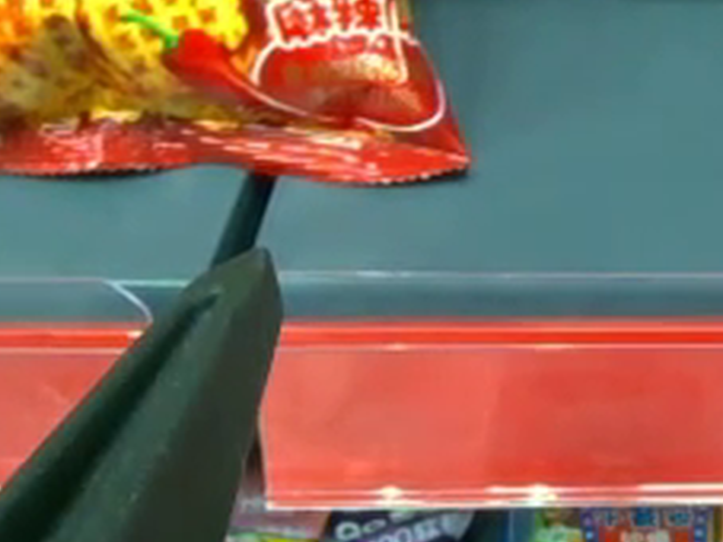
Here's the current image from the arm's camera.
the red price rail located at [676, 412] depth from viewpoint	200 millimetres
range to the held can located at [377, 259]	no held can in this image
